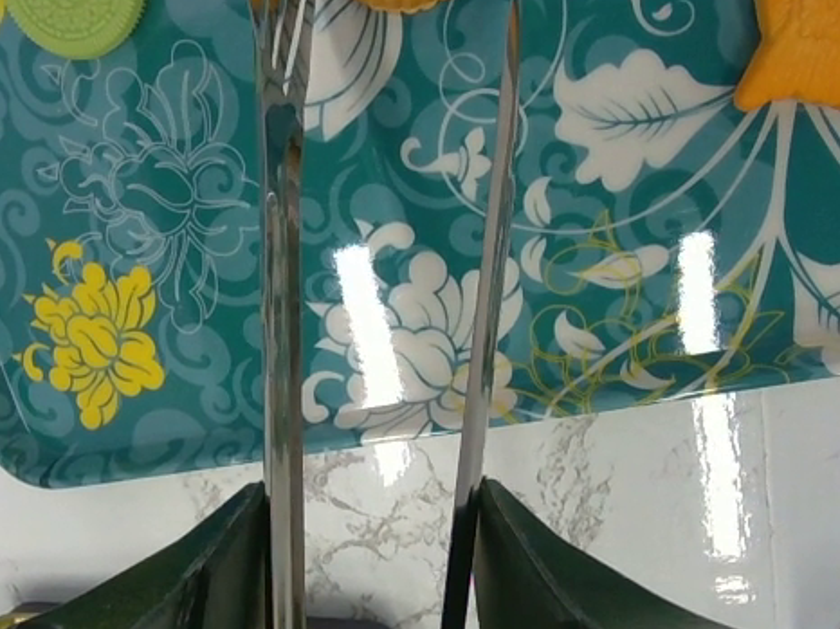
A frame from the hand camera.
left or right to line up w/ the green cookie? Format: JSON
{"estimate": "left"}
What left-right shift would put the TCP in line with the tray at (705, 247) (millimetres)? Format: JSON Use signs: + is right.
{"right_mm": 94}
After a 30 millimetres push forward along its pointing axis, is the end effector still shy of the tray? Format: JSON
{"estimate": true}
What is the remaining forward travel for the fingers to reach the green cookie (millimetres)? Format: JSON
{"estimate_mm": 134}
